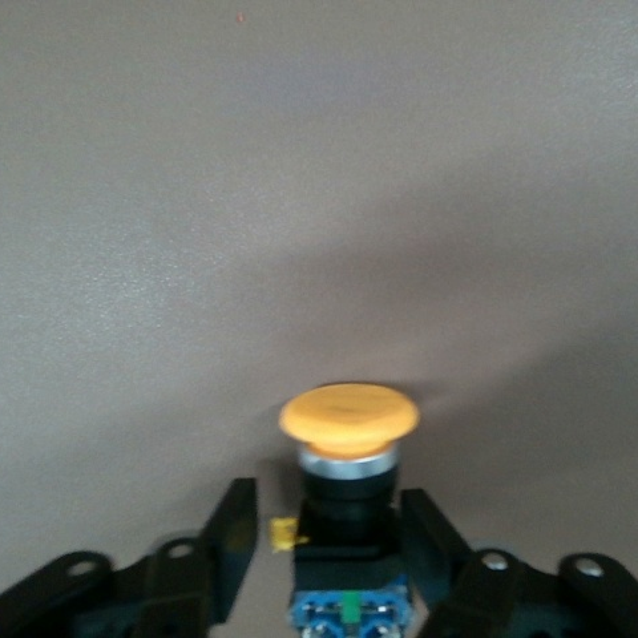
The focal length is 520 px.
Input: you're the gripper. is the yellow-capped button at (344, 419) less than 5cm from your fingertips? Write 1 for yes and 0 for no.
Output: 1
